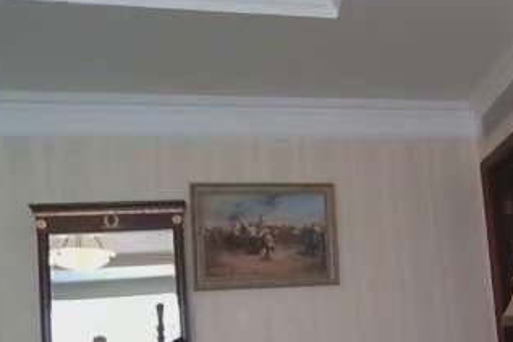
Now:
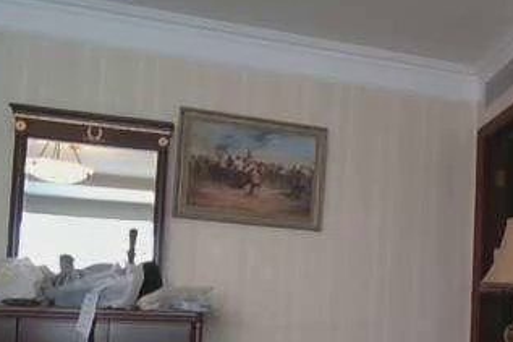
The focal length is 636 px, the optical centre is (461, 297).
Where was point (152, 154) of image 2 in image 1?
[168, 233]
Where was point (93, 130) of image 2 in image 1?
[109, 218]
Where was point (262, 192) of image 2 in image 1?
[278, 254]
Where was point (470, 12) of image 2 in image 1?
[456, 52]
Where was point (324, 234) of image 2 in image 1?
[343, 286]
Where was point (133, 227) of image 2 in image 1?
[160, 301]
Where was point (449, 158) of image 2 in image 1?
[455, 194]
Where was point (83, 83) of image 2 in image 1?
[95, 174]
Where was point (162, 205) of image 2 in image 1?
[183, 281]
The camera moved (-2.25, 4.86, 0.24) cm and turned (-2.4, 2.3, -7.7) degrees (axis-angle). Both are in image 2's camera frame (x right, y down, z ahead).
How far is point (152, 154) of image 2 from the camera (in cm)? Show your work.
Same point in image 1: (168, 233)
Lens distortion: small
Without the rotation = (168, 233) rotated by (2.4, -2.3, 7.7) degrees = (148, 163)
Parallax in y = 163 - 154 = 9 px, too small to triangulate
Depth ~ 339.6 cm
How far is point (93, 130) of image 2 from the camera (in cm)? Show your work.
Same point in image 1: (109, 218)
Lens distortion: too large to triangulate
Depth ~ 329.1 cm
